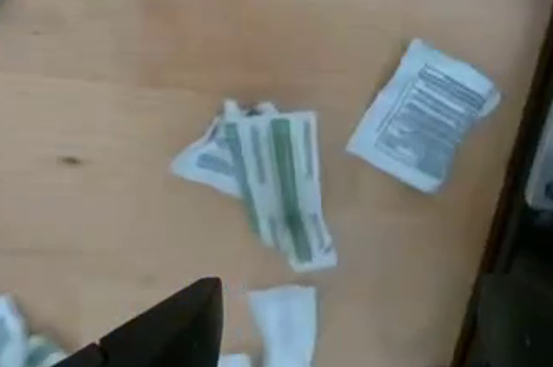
Would nudging the camera rightward bring the white printed paper packet seen at column 436, row 100 closer to the middle of the view?
Yes
If I'm facing the camera, should I look to my left or right of the small white packet seen at column 285, row 303 to find the white printed paper packet seen at column 436, row 100?
Left
With image rows numbered from the top starting at zero, is the row number of the white printed paper packet seen at column 436, row 100 smaller than that of the small white packet seen at column 285, row 303?
Yes
If you crop this photo a little at a time from the bottom edge, which of the small white packet seen at column 285, row 303 or the white printed paper packet seen at column 436, row 100 gets cut off first?
The small white packet
